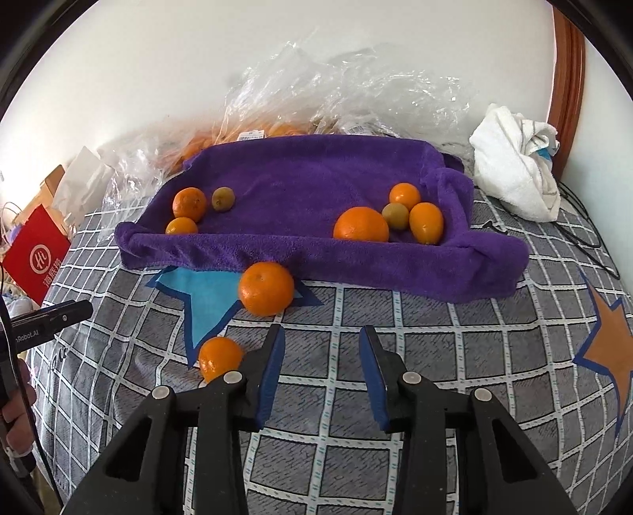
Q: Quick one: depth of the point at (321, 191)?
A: It's roughly 0.260 metres from the lens.
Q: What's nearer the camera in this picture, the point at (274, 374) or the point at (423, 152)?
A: The point at (274, 374) is nearer.
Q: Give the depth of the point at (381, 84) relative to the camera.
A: It's 0.294 metres away.
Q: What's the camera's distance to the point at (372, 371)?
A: Approximately 0.087 metres.
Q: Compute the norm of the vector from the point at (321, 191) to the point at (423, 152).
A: Around 0.146 metres.
